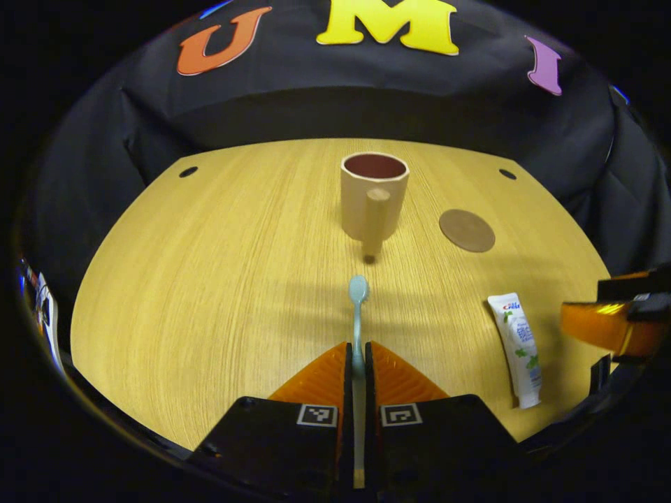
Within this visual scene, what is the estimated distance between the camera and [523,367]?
0.12 meters

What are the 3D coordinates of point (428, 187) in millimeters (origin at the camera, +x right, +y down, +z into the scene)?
(155, -124, 340)

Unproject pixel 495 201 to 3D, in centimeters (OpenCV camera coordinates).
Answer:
(28.5, -10.6, 32.0)

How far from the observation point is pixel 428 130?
17.57 inches

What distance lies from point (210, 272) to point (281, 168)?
26.3 centimetres

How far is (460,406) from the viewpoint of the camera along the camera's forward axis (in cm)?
5.6

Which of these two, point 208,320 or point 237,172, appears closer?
point 208,320

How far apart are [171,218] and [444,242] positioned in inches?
16.95

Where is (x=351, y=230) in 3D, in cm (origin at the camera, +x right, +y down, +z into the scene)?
(1.8, -2.7, 26.0)

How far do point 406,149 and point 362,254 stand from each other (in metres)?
0.35

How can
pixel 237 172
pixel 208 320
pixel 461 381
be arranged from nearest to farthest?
pixel 461 381
pixel 208 320
pixel 237 172

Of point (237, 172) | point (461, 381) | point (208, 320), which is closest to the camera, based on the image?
point (461, 381)

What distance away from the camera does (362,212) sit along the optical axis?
0.23m

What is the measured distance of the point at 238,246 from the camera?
10.37 inches

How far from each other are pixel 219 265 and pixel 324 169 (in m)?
0.26

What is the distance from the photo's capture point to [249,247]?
262 millimetres

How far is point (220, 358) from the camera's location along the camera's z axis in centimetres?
17.2

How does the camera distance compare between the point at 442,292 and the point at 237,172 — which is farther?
the point at 237,172

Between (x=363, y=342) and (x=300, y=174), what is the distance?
12.76 inches

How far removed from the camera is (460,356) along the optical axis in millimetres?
164

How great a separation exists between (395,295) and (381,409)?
0.16m

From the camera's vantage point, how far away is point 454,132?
17.20 inches
